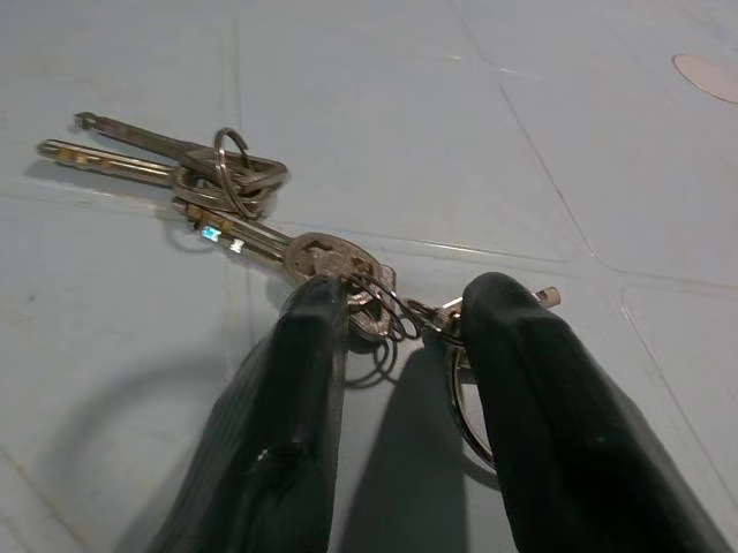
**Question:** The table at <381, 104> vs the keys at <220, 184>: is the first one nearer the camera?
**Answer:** no

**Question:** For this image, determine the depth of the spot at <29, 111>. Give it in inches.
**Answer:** 5.0 in

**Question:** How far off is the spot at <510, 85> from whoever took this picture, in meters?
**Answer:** 0.214 m

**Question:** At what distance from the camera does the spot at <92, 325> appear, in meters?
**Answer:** 0.097 m

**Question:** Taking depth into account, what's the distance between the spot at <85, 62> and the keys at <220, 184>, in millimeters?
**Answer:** 69 mm

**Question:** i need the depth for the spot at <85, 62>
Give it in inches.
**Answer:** 5.6 in

